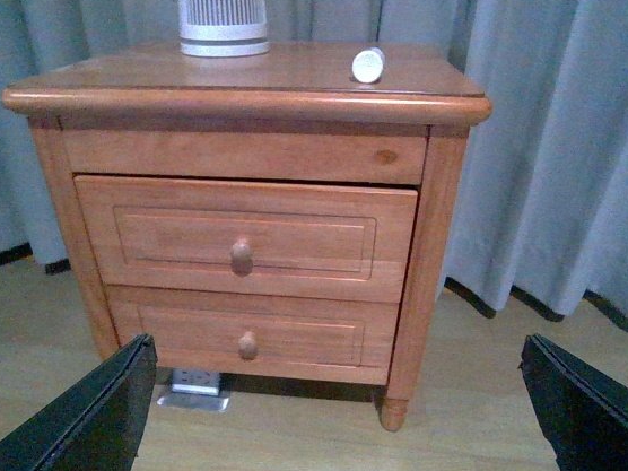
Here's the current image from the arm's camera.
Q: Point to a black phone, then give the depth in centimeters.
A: I can't see the black phone here.
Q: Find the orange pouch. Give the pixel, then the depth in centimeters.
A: I don't see any orange pouch in this image.
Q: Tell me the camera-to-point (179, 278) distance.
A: Point (179, 278) appears at a camera distance of 54 cm.
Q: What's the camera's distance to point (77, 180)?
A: The estimated depth of point (77, 180) from the camera is 49 cm.
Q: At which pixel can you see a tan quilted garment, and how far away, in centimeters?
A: I can't spot any tan quilted garment.
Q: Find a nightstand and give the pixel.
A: (435, 201)
